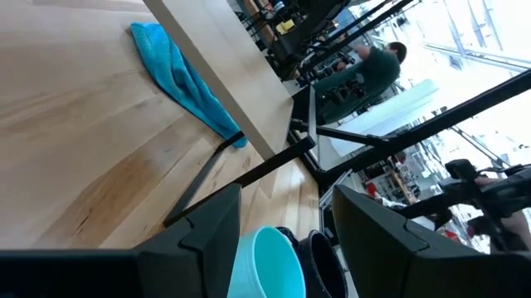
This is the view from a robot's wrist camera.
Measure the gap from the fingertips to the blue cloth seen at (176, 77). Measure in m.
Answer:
0.385m, roughly.
